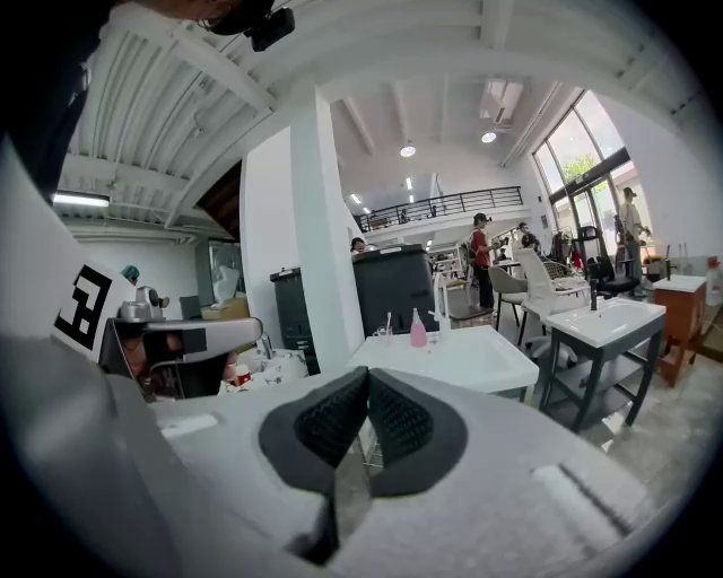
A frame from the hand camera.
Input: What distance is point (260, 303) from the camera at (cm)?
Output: The depth is 142.0 centimeters.
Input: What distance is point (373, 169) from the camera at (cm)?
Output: The depth is 537.7 centimeters.
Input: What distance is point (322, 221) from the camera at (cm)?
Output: The depth is 83.6 centimeters.
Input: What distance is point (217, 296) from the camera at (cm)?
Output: The depth is 173.6 centimeters.
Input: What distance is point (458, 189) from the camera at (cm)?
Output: The depth is 509.1 centimeters.
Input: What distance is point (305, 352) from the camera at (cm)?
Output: The depth is 130.6 centimeters.
